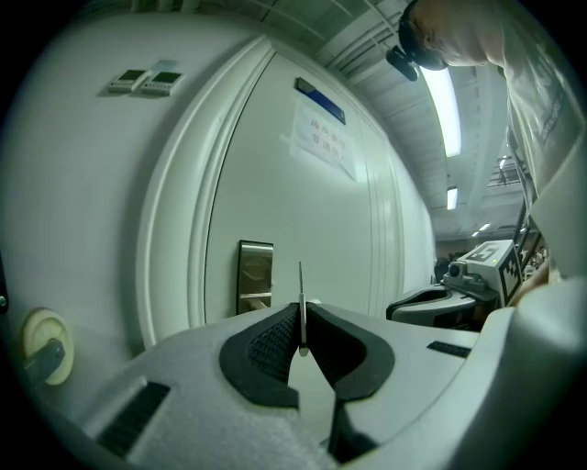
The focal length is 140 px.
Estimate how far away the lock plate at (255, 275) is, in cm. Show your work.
Actual size ≈ 6.6 cm
Edges: (236, 277), (270, 279)
Size in the image = √((270 − 236)² + (279 − 277)²) = 34 px
Distance from the camera = focal length × actual size ÷ size in the image = 140 × 6.6 ÷ 34 = 27.2 cm
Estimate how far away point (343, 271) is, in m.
0.419
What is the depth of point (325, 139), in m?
0.429
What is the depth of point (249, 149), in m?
0.274
